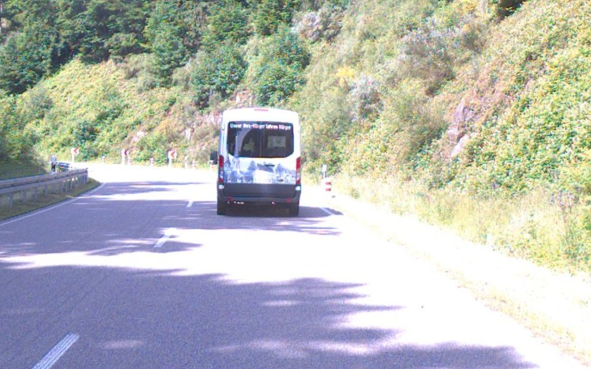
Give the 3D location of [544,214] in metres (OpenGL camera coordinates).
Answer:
(4.03, -0.46, -16.92)

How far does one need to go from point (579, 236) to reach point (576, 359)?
7226 millimetres

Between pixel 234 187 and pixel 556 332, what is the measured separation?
1502cm

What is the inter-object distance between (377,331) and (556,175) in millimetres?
12508

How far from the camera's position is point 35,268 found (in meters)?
13.7

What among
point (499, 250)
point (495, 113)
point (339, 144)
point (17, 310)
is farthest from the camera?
point (339, 144)

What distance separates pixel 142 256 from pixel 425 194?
562 inches

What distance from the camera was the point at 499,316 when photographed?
32.5 feet

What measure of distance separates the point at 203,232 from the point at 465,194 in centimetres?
842

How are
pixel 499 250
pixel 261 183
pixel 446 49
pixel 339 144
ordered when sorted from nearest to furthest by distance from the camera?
pixel 499 250 < pixel 261 183 < pixel 446 49 < pixel 339 144

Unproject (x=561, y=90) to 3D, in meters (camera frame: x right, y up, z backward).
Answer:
(6.55, 2.21, -25.59)

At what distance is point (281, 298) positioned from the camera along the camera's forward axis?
1098cm

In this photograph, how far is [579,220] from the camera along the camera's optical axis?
14909mm

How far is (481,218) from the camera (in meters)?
20.3

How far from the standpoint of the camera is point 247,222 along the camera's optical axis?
22.3m

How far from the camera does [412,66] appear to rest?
3839 cm

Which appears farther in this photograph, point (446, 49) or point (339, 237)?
point (446, 49)

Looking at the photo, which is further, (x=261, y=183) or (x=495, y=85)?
(x=495, y=85)

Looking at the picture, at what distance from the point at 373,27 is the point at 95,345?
65.3 metres

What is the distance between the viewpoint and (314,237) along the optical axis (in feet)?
62.3

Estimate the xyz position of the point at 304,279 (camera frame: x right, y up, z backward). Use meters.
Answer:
(0.11, -1.09, -12.61)

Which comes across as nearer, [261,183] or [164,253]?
[164,253]

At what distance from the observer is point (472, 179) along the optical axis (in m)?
25.8
